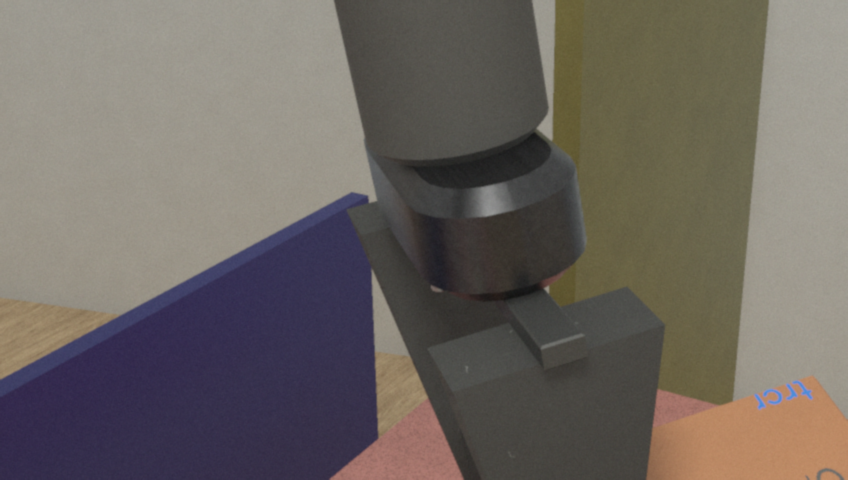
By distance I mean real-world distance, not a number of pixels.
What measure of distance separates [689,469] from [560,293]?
42.75 inches

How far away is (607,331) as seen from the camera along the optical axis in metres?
0.259

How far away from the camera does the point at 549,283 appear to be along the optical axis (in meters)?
0.267

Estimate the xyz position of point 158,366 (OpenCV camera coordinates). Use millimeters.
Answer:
(-211, 101, 964)

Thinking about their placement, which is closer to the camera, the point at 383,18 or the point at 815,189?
the point at 383,18

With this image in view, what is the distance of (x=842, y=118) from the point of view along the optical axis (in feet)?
7.612

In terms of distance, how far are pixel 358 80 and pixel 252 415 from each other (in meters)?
0.848

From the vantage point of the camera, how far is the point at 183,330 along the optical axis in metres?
0.982

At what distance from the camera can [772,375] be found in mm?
2567

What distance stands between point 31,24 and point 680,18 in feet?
5.978

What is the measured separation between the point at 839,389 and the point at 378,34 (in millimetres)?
2462

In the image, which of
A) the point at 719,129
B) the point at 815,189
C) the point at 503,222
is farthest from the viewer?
the point at 815,189

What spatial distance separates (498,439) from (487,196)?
0.171 feet

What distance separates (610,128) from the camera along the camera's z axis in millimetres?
1395

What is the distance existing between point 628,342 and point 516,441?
0.032m

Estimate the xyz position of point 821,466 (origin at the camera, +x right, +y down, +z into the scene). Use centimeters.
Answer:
(10.7, 6.1, 32.5)

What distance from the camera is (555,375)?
25.5 centimetres

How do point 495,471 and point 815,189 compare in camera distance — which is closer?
point 495,471

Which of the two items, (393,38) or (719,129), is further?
(719,129)

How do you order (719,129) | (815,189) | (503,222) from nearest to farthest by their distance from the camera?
(503,222), (719,129), (815,189)

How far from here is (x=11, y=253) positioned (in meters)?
3.121

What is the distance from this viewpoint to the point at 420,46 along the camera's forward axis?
255 mm

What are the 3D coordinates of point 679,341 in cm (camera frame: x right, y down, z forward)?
(37.3, 14.8, 177.1)
